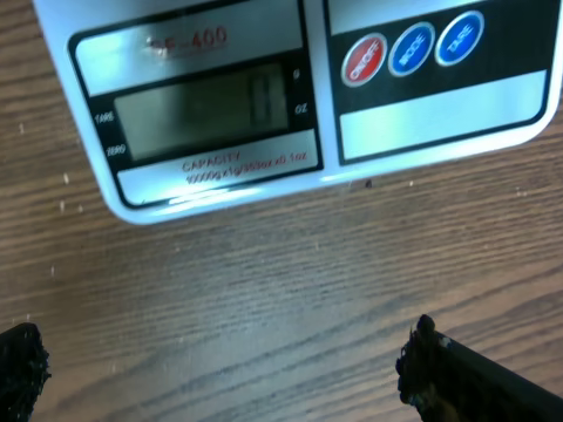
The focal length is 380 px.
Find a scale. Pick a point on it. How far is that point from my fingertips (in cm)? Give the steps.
Where the fingertips would meet: pixel (228, 346), depth ≈ 9.5 cm
Scale: pixel (250, 100), depth ≈ 11.6 cm
Forward = object depth - fingertip depth = 11.6 - 9.5 = 2.1 cm
Right of the fingertips ≈ 0.6 cm
Down from the fingertips ≈ -6.8 cm
Distance = √(forward² + right² + down²) = √(2.1² + 0.6² + (-6.8)²) = 7.1 cm
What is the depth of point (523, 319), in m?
0.16
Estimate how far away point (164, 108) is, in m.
0.12
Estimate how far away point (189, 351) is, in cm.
16.2
